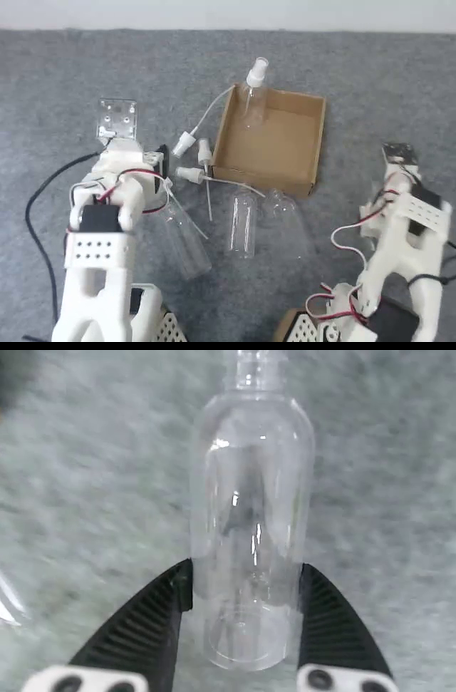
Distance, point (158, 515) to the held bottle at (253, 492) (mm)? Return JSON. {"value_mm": 46}
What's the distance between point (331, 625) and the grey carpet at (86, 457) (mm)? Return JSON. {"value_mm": 111}
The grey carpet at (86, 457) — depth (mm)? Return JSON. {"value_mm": 131}
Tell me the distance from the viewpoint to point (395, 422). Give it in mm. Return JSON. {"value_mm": 125}
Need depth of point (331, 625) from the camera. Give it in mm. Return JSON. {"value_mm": 96}
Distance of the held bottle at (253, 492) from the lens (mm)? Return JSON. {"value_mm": 118}
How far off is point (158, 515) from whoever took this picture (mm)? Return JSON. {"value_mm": 139}
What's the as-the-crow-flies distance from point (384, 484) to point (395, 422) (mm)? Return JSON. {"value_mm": 25}
